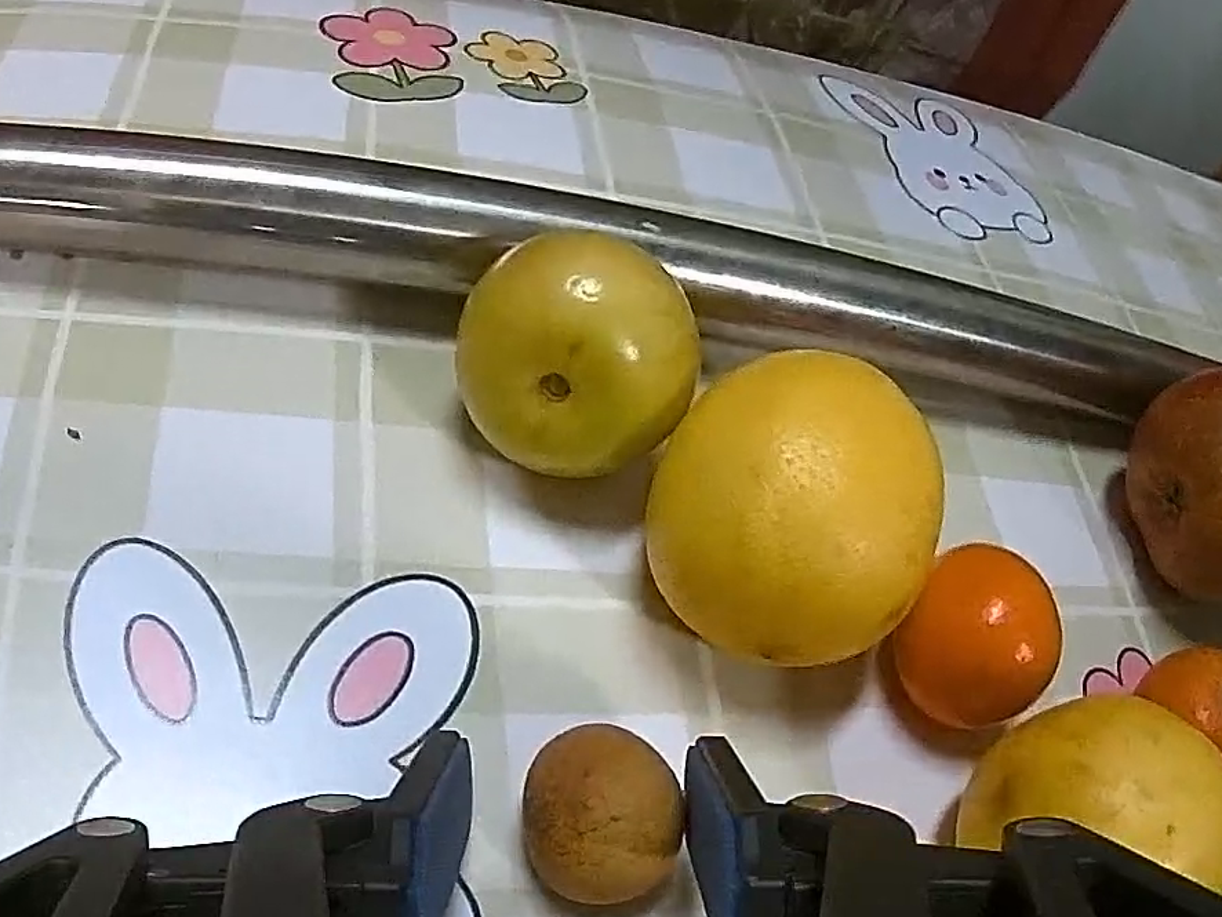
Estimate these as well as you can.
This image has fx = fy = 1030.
### In Hebrew reading order, which of the small brown round fruit @ (603, 803) or the yellow-green fruit @ (795, 510) would be read first?
the yellow-green fruit

### Is the small brown round fruit @ (603, 803) the wrong answer to 'which is more to the right in this image, the small brown round fruit @ (603, 803) or the yellow-green fruit @ (795, 510)?'
yes

